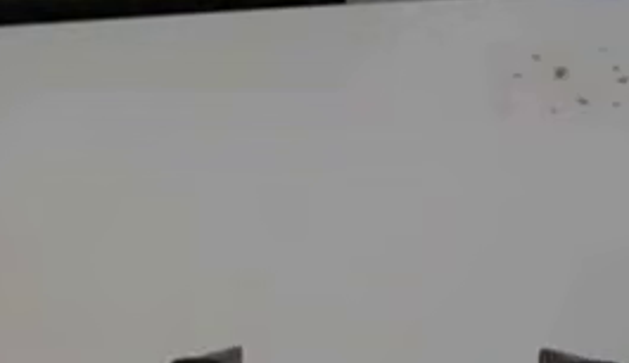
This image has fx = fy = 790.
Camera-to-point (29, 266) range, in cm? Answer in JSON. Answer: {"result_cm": 42.2}
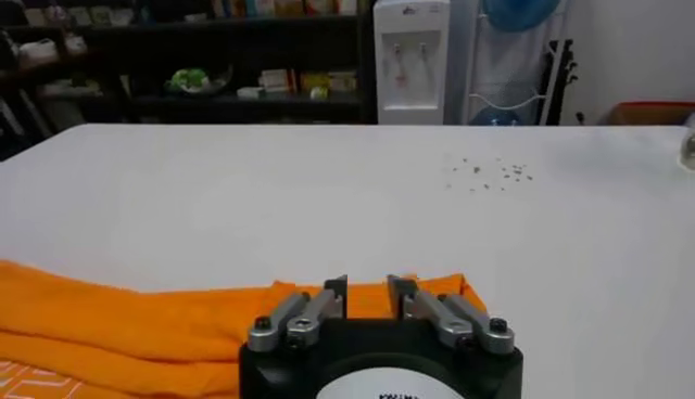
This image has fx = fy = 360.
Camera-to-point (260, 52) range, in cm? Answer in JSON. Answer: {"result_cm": 197.1}
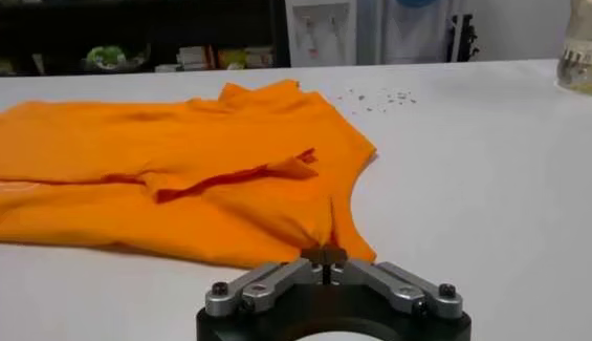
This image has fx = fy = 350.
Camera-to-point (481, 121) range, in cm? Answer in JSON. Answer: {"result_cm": 38.5}
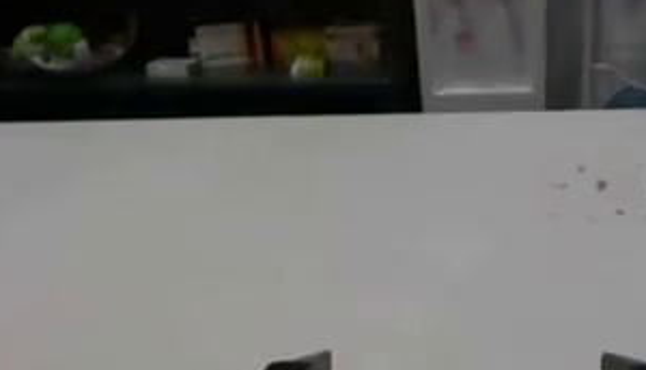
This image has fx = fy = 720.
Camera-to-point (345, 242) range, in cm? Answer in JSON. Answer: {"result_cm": 50.5}
